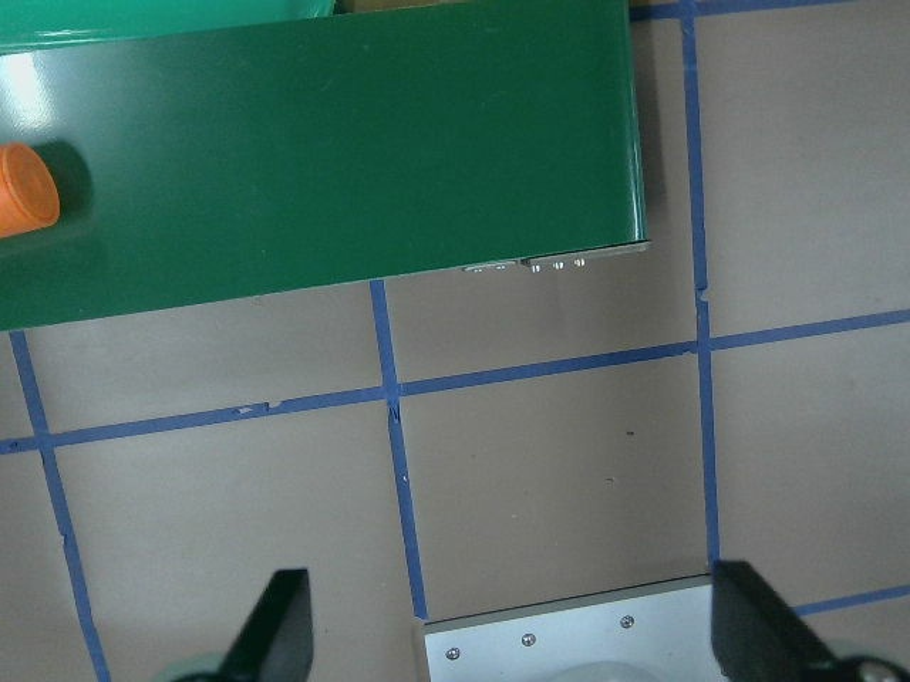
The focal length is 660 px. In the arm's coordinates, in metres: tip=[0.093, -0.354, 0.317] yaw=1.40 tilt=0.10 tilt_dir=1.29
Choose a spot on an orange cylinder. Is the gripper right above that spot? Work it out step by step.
Orange cylinder: pixel (30, 199)
Where the gripper would land: (432, 367)
Offset right in the picture ≈ -0.214 m
Offset up in the picture ≈ 0.116 m
Picture right, in the arm's axes = (cos(yaw), sin(yaw)) = (cos(1.40), sin(1.40)) = (0.170, 0.985)
Picture up, in the arm's axes = (-sin(yaw), cos(yaw)) = (-0.985, 0.170)
Move = offset right × picture right + offset up × picture up = -0.214 × (0.170, 0.985) + 0.116 × (-0.985, 0.170) = (-0.151, -0.191) m
Goal = tip + move = (0.093, -0.354) + (-0.151, -0.191) = (-0.058, -0.545) m
Length of the move = √((-0.151)² + (-0.191)²) = 0.243 m
Lined up (within 0.02 m)? 0.243 ≥ 0.02, so no
